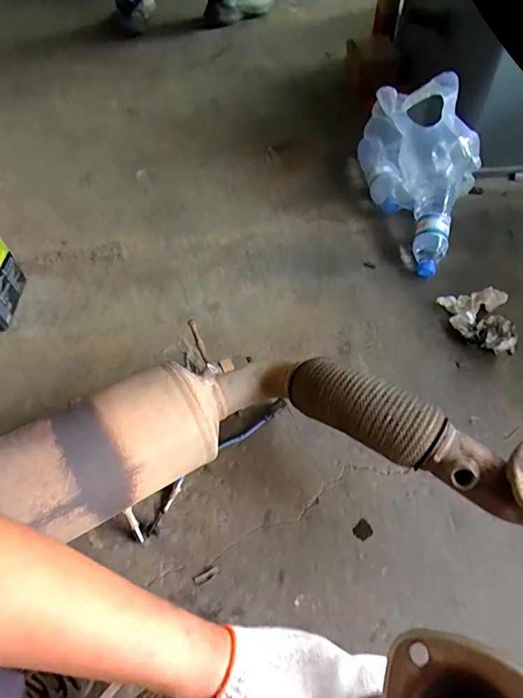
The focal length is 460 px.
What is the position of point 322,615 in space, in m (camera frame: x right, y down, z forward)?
(0.073, 0.318, 0.546)

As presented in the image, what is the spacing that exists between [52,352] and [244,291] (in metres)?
0.341

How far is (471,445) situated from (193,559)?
0.370 metres

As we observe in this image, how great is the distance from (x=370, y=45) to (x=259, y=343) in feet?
3.359

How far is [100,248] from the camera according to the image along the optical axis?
872 millimetres

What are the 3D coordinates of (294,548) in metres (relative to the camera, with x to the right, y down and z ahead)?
(0.042, 0.261, 0.597)

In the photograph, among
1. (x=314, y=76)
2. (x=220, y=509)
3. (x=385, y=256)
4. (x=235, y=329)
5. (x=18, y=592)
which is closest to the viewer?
(x=18, y=592)

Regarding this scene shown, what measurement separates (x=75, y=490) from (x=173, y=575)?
18.2 centimetres

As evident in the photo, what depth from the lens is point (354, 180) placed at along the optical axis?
3.353 feet

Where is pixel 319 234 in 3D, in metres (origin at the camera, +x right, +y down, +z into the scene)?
(0.115, -0.227, 0.909)

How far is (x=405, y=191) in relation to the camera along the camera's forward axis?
89.9cm

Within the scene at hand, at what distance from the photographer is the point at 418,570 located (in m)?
0.561

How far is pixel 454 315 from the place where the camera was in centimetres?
77.8

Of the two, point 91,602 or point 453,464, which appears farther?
point 453,464

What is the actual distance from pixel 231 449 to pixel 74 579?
0.379 meters

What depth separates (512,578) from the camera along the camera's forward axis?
0.558 metres

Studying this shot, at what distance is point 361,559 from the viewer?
582 millimetres

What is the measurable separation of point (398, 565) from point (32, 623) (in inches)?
17.31

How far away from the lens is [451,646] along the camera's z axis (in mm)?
280

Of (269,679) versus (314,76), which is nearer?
(269,679)

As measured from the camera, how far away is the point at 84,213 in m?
0.978

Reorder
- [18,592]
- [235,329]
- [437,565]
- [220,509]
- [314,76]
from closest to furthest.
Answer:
[18,592] → [437,565] → [220,509] → [235,329] → [314,76]

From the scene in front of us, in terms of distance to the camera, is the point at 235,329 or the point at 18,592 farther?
the point at 235,329
